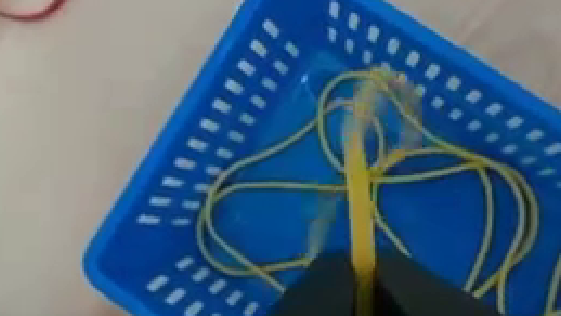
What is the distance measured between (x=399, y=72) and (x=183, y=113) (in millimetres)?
73

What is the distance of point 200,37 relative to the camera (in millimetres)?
258

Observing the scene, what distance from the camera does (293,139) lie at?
25.1cm

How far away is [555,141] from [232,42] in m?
0.095

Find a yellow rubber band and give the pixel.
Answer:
(354, 191)

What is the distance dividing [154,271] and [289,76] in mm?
81

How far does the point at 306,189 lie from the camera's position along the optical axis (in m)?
0.250

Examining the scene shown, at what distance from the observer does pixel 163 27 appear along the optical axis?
26.0cm

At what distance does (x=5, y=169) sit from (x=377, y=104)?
141 millimetres

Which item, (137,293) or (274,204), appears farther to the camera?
(274,204)

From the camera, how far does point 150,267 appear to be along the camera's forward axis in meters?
0.222

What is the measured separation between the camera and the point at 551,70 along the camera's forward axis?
244 millimetres

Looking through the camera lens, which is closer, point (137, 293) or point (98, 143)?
point (137, 293)

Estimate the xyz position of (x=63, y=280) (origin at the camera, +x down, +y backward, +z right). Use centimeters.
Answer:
(4.6, -26.3, -8.1)

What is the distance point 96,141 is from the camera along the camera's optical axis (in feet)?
0.861

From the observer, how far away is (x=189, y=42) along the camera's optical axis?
0.849 feet

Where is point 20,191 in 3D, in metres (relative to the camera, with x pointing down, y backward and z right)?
(0.013, -0.266, -0.098)

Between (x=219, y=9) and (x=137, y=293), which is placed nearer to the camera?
(x=137, y=293)
